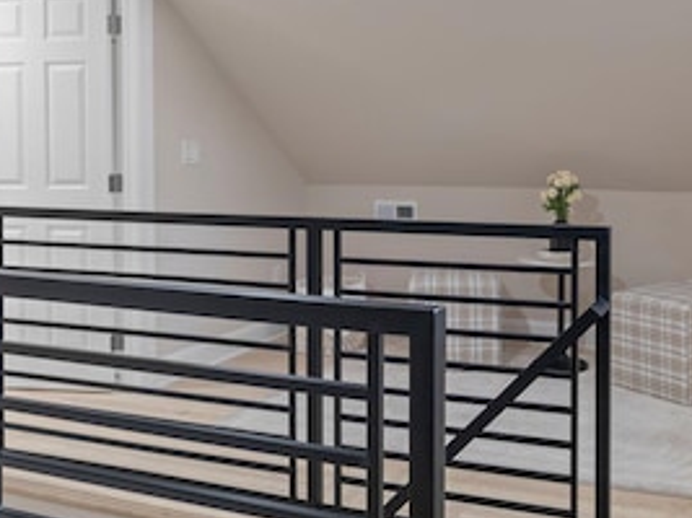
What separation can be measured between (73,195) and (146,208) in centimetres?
33

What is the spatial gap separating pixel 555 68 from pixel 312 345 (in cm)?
213

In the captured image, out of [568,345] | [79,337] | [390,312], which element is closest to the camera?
[390,312]

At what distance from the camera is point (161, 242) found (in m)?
4.44

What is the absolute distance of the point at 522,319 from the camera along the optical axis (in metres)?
4.65

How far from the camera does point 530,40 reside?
3.67m

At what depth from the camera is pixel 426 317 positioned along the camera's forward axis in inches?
42.1

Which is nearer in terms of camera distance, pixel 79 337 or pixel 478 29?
pixel 478 29

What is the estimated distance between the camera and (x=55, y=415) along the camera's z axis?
154 cm

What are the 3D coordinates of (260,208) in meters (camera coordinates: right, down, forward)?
(-0.46, -0.30, 4.96)

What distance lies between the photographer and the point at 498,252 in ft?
15.7

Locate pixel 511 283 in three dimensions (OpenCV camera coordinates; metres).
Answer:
(0.96, 0.14, 4.76)

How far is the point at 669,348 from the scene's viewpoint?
11.8 feet

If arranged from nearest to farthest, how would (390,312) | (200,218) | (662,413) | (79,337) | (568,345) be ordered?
(390,312) < (568,345) < (200,218) < (662,413) < (79,337)

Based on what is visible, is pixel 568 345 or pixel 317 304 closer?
pixel 317 304

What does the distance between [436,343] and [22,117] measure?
377 centimetres

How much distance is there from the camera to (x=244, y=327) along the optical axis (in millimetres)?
4961

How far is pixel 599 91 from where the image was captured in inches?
150

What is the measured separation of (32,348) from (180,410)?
92.5 inches

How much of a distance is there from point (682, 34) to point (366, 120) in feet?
6.00

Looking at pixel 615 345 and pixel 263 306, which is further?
pixel 615 345

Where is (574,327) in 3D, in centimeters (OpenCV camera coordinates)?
(59, 18, 211)

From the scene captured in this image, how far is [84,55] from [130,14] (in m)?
0.29
